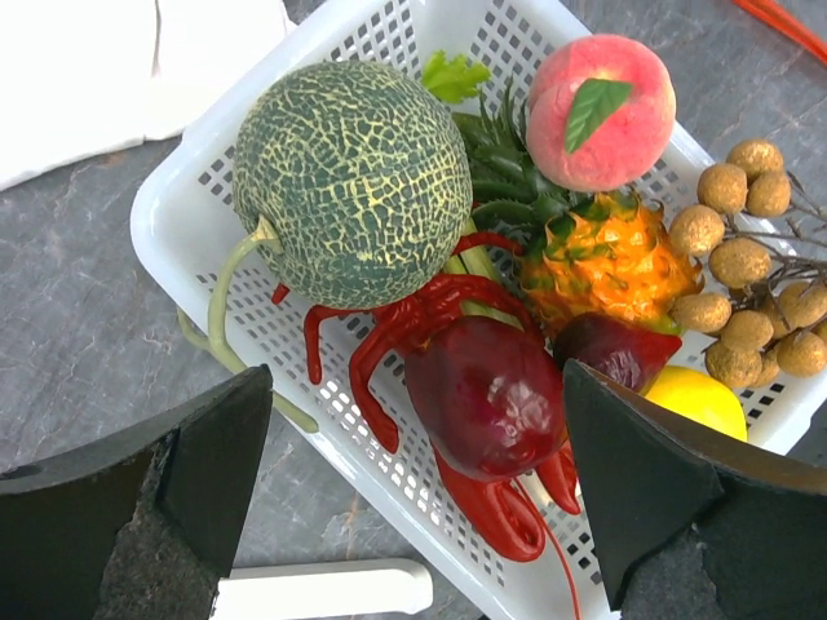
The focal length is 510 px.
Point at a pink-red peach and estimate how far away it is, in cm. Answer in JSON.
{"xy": [629, 141], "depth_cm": 23.3}
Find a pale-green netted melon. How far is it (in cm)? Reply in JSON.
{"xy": [352, 162], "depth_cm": 20.2}
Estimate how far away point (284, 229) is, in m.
0.215
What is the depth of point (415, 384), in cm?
25.9
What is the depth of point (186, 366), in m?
0.366
